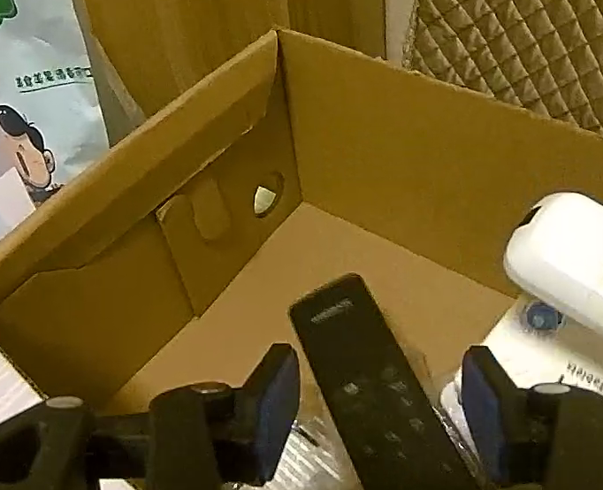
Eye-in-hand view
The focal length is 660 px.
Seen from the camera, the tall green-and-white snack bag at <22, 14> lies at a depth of 0.281 m.
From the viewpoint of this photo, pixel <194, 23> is 0.609 m away.
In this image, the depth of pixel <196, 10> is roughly 0.601 m.
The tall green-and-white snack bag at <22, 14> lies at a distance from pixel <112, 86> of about 0.059 m.
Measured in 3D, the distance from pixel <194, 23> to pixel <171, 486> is 0.592 m.
